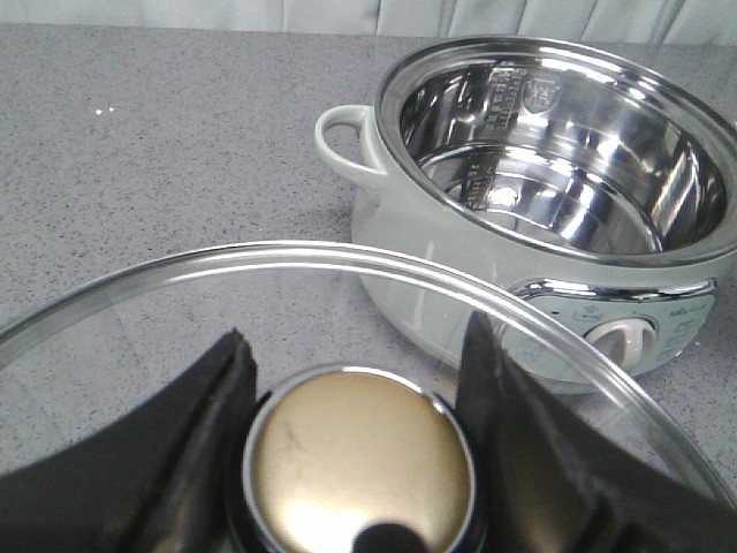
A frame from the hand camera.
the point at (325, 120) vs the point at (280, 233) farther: the point at (280, 233)
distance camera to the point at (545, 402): 0.092 metres
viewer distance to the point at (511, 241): 0.273 metres
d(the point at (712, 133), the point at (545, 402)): 0.356 metres
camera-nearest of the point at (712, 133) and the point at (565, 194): the point at (712, 133)
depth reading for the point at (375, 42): 0.707 metres
